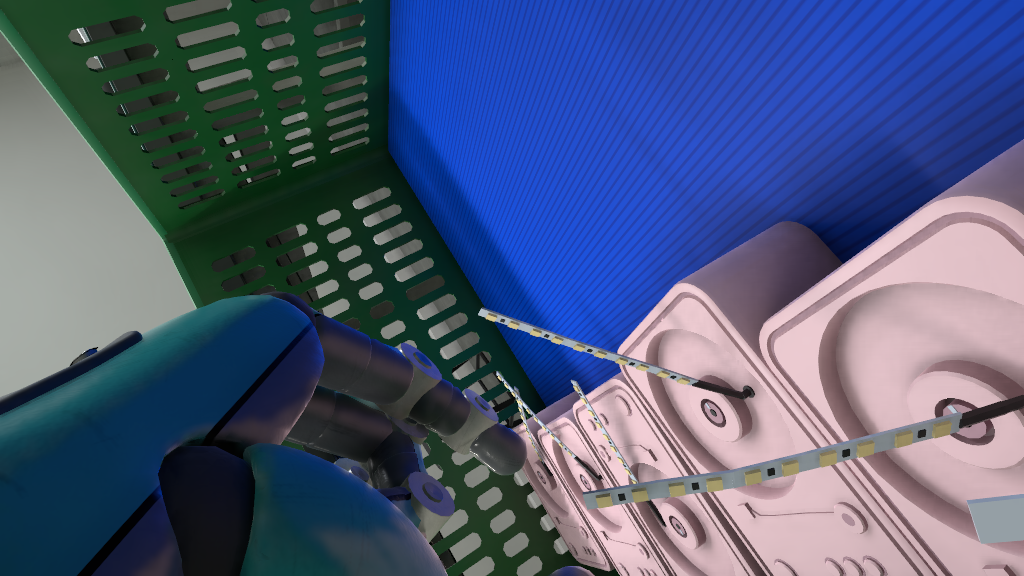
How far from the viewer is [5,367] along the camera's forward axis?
2.60m

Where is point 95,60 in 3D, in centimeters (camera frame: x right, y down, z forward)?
(-235.0, -128.3, 332.4)

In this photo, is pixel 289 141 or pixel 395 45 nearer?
pixel 395 45

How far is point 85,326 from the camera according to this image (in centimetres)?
272.6

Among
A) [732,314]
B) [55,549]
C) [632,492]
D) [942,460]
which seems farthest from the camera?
[732,314]

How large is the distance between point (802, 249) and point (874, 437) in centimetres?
9.5

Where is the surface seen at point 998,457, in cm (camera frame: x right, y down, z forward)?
(10.2, 3.6, 12.4)

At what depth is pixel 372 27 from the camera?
1.411 feet

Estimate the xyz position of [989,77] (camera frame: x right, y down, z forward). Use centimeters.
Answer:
(11.2, -4.9, 13.8)

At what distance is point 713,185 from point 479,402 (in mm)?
152

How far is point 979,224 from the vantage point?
10.7 cm

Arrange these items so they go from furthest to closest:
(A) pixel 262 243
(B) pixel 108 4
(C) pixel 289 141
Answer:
(A) pixel 262 243, (C) pixel 289 141, (B) pixel 108 4

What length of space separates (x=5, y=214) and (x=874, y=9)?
3.75 meters

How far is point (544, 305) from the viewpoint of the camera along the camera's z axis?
16.52 inches

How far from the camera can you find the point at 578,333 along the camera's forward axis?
39.2 cm

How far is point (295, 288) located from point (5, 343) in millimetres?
2976

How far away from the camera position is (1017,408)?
0.11 meters

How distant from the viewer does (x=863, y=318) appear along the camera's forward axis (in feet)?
0.47

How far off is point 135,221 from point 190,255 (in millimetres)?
2960

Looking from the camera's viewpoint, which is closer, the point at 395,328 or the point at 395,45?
the point at 395,45

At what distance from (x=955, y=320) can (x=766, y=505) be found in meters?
0.10

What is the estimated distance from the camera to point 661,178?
0.25 m

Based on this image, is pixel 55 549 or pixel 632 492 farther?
pixel 632 492
